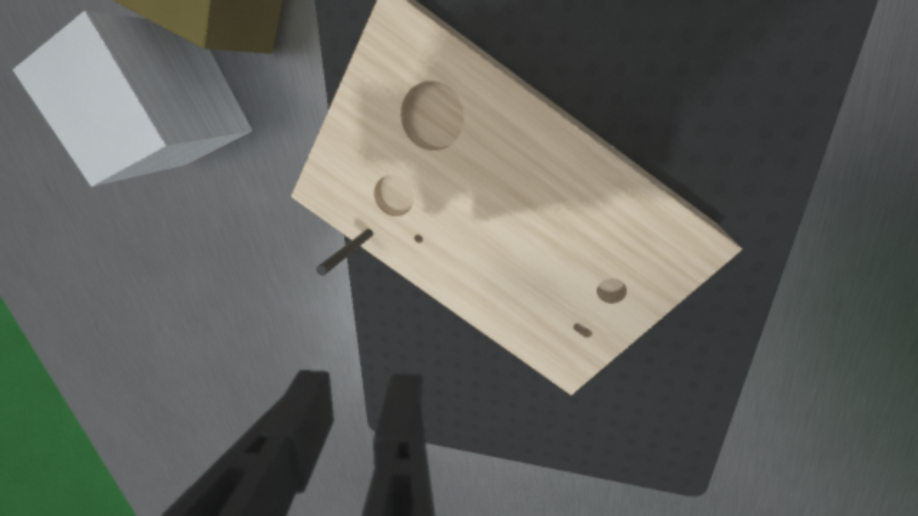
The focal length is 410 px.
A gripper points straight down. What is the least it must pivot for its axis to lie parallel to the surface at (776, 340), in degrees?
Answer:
90°
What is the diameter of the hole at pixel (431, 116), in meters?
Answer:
0.03 metres
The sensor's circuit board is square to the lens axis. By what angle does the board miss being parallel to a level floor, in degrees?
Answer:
27°
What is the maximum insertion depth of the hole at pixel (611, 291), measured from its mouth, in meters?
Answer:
0.01 metres
